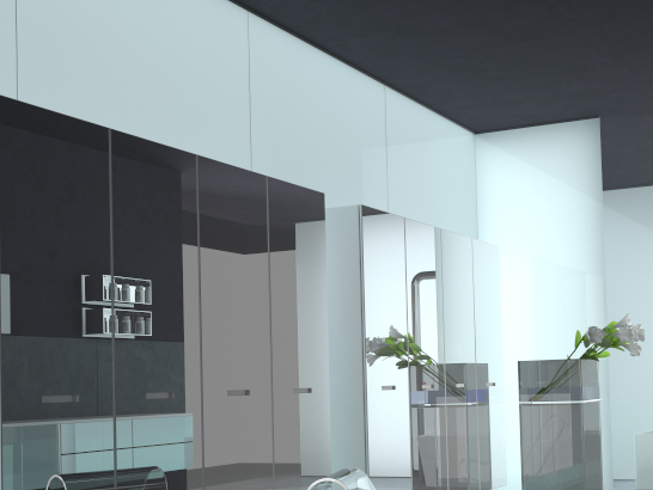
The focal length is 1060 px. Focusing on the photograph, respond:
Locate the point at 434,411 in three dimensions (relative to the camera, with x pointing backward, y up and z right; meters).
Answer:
(-8.23, -1.31, 0.85)

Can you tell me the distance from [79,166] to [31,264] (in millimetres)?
563

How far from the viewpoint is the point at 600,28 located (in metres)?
7.51

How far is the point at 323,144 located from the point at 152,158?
8.35ft

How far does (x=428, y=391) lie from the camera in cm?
816

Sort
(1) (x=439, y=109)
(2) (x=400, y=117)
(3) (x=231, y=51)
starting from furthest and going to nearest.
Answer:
1. (1) (x=439, y=109)
2. (2) (x=400, y=117)
3. (3) (x=231, y=51)

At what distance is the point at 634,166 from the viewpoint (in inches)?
484

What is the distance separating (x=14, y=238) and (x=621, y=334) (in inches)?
226

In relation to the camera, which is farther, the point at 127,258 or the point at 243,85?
the point at 243,85

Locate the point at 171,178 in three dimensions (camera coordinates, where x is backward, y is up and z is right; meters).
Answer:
(-5.60, 0.34, -0.79)

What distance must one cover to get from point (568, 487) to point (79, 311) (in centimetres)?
542

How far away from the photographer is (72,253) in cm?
491

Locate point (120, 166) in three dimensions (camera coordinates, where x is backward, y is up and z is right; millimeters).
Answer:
(-5258, 371, -987)

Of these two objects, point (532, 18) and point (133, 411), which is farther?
point (532, 18)

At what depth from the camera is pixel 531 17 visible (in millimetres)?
7297

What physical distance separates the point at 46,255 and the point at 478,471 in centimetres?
523

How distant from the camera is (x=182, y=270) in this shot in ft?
18.4

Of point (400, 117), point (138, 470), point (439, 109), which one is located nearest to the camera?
point (138, 470)

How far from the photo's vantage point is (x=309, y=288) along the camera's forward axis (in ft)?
22.0

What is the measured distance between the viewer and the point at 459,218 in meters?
10.1

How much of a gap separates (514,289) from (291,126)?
11.9 ft

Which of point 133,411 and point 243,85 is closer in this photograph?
point 133,411

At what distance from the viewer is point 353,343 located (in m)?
7.36
